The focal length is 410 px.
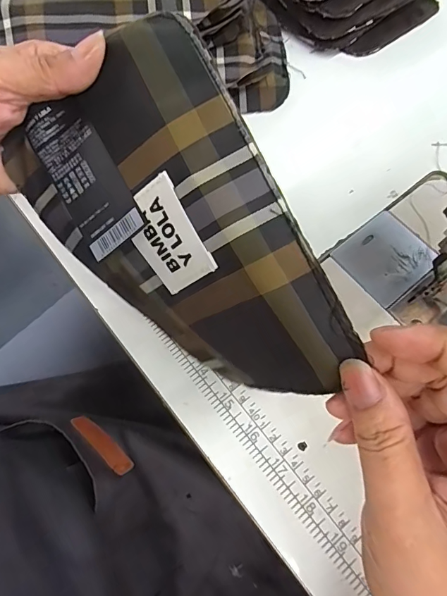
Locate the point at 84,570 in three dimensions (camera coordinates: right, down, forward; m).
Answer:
(-0.086, 0.168, 0.250)

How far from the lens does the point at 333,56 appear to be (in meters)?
0.397

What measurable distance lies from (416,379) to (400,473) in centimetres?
3.8

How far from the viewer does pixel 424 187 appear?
344 millimetres

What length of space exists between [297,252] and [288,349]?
46 millimetres

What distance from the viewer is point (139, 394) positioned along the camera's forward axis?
0.458 metres

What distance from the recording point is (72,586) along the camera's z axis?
228 millimetres

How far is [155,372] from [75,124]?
15.6 centimetres

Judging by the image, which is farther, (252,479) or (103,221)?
(252,479)

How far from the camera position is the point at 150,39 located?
0.189 meters

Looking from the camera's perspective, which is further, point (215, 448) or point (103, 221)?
point (215, 448)

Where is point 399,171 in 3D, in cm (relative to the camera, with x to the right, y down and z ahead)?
(14.3, -10.4, 35.0)

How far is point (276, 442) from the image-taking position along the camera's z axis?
26.2 cm

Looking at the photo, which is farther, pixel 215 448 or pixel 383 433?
pixel 215 448

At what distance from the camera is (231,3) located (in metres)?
0.345

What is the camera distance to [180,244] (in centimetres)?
18.7

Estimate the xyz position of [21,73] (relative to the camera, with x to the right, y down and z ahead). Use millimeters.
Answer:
(-93, -103, 184)

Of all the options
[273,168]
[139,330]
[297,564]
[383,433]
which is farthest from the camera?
[273,168]

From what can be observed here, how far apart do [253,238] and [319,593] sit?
0.654 feet

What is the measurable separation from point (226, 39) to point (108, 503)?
0.390m

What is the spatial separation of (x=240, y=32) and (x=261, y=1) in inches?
3.19

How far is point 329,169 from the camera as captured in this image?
1.130 ft

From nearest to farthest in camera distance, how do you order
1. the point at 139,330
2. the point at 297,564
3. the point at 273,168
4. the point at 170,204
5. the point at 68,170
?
the point at 170,204 → the point at 68,170 → the point at 297,564 → the point at 139,330 → the point at 273,168
